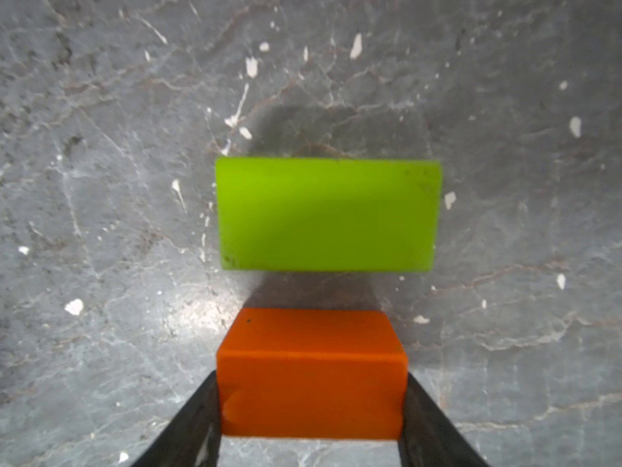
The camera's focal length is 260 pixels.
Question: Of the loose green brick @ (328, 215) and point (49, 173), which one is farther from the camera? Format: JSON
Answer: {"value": "point (49, 173)"}

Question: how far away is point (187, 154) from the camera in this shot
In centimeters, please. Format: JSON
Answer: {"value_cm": 10}

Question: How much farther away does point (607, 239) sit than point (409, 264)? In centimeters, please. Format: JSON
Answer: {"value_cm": 3}

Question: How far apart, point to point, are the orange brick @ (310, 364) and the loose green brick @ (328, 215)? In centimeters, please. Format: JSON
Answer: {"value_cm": 5}

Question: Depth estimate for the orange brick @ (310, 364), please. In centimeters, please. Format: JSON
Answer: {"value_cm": 8}

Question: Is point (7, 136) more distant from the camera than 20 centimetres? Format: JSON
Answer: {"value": false}

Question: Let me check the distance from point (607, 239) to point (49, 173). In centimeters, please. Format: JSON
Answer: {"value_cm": 22}

